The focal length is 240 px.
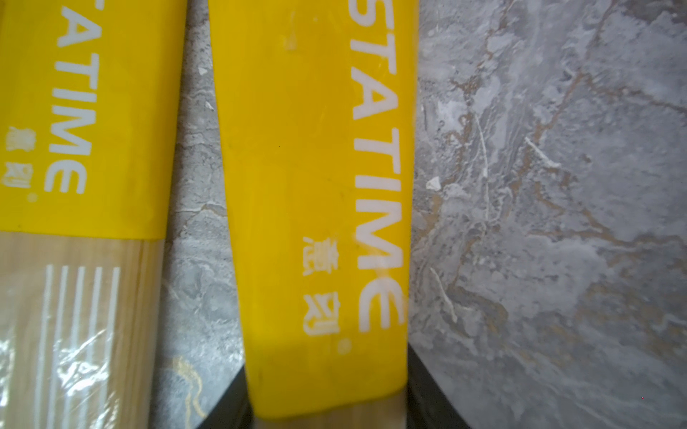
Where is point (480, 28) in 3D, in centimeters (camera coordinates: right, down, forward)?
(6.9, -7.8, 10.9)

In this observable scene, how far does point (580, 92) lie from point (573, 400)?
0.120 m

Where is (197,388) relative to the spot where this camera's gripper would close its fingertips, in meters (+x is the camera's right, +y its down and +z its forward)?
(-0.061, 0.025, 0.015)

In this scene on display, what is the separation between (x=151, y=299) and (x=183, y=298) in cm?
1.2

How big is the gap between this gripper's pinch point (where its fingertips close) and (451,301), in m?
0.055

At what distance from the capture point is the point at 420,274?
0.105 metres

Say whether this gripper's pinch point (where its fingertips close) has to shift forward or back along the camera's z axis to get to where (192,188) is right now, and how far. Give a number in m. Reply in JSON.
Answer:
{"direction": "forward", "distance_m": 0.018}

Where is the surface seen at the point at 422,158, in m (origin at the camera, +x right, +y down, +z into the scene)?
(0.042, -0.023, 0.108)

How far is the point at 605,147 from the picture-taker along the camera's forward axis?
10.2 centimetres

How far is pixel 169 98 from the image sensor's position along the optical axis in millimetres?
107

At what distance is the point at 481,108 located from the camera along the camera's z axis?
107 mm

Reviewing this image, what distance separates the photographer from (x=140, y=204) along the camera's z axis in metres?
0.100

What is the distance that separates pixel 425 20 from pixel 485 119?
0.052 meters

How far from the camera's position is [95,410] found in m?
0.094

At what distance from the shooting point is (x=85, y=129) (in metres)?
0.097

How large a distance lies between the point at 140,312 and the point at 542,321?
16.8cm

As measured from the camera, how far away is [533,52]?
107 millimetres

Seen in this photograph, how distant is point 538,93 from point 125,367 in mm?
207

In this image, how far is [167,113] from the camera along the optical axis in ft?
0.349

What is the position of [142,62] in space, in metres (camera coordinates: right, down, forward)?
(-0.079, -0.059, 0.101)

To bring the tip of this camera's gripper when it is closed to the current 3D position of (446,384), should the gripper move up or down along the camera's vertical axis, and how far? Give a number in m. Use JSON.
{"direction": "down", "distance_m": 0.018}

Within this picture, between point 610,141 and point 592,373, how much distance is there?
0.293 ft
